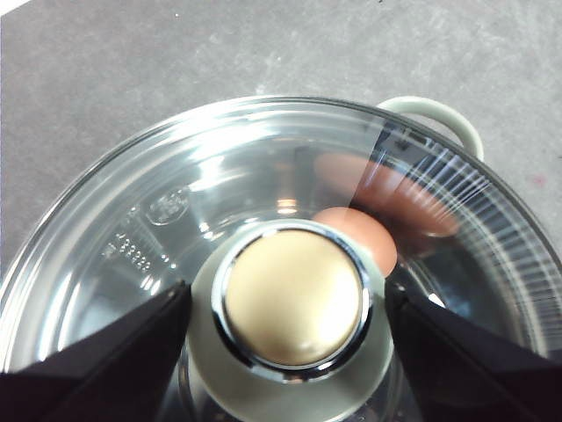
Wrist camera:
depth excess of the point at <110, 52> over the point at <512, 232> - 22.6 cm
